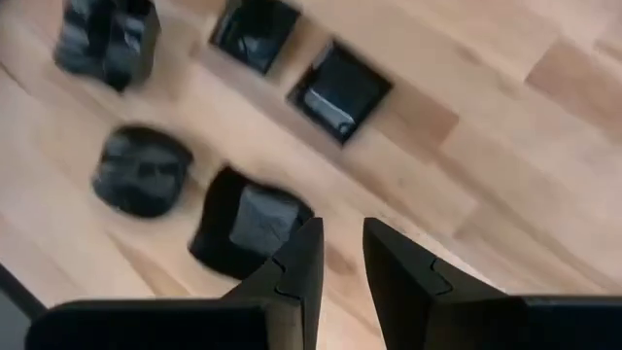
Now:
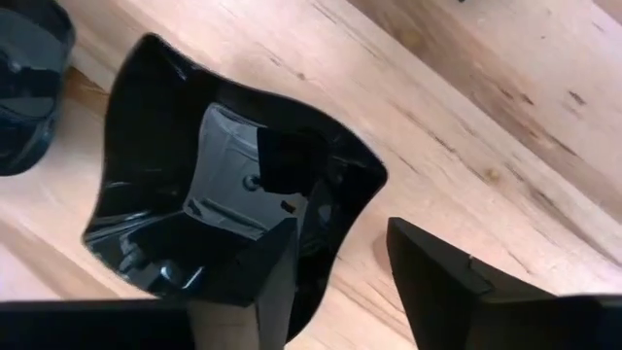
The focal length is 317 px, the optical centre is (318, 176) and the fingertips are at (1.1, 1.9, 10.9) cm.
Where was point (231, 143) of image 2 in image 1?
[253, 212]
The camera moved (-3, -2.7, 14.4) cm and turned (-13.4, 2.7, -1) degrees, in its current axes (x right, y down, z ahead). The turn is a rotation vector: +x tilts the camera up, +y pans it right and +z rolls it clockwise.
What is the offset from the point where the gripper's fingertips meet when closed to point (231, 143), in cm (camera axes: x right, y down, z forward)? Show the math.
Match in image 1: (253, 212)
Lens distortion: small, but the parallax is too slight for a reliable depth
Estimated depth ≈ 12.3 cm
Right of the camera = (x - centre x) * depth / focal length = (231 - 318) * 12.3 / 317 = -3.4 cm
Down from the camera = (y - centre y) * depth / focal length = (143 - 176) * 12.3 / 317 = -1.3 cm
Offset = (right, down, depth) - fingertips = (-3.4, -1.3, 12.3) - (1.1, 1.9, 10.9) = (-4.5, -3.2, 1.4) cm
Between the fingers? no
